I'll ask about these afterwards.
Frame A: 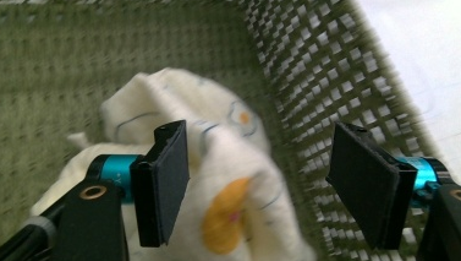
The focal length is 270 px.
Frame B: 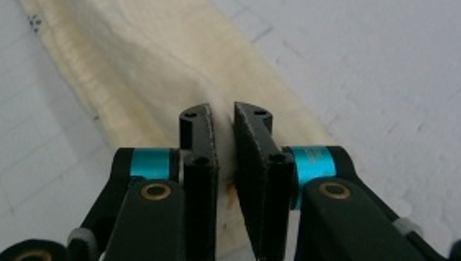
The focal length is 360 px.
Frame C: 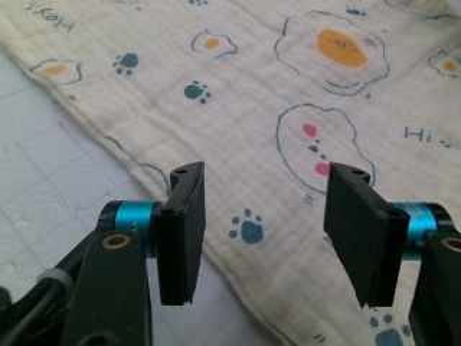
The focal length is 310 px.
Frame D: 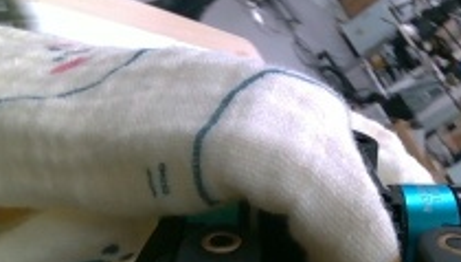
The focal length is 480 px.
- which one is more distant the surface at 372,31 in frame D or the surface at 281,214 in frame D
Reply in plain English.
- The surface at 372,31 in frame D is the farther one.
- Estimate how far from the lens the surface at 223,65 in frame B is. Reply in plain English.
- Approximately 150 mm.
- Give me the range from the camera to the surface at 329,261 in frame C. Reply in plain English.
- Approximately 128 mm.
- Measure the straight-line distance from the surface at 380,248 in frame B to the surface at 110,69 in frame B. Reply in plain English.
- Around 142 mm, point to point.
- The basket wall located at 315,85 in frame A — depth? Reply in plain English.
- I'd estimate 191 mm.
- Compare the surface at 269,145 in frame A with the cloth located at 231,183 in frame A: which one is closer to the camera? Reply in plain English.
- The cloth located at 231,183 in frame A is in front.
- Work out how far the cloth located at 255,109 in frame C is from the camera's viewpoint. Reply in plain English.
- Approximately 171 mm.
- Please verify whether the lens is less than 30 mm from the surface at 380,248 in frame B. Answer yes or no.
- no
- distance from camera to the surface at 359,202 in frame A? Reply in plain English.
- Close to 83 mm.
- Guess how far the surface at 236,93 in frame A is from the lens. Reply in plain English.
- The depth is 244 mm.
